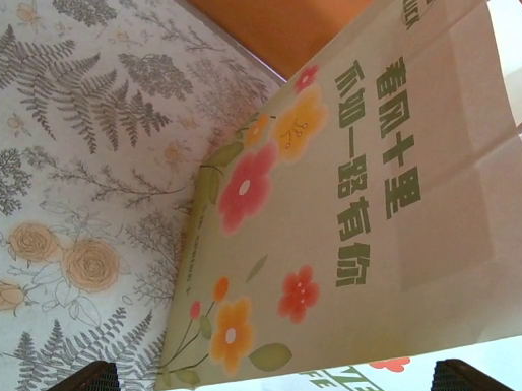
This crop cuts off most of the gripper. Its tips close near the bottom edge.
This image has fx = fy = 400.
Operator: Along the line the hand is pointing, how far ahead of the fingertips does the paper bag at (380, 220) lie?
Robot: about 8.4 cm
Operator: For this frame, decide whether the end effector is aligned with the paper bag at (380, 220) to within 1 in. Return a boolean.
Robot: false
